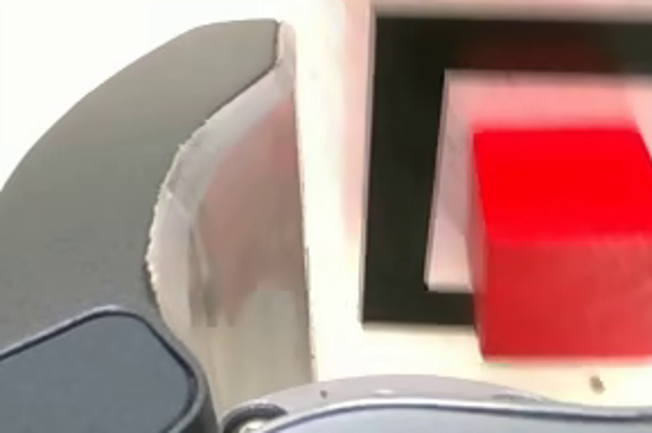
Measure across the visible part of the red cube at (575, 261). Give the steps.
Real size ~ 5.5 cm
Edge pixels: (575, 122), (575, 357)
Size in pixels = 357 - 122 = 235 px
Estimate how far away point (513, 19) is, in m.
0.199
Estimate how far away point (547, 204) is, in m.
0.192
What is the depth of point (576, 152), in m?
0.206
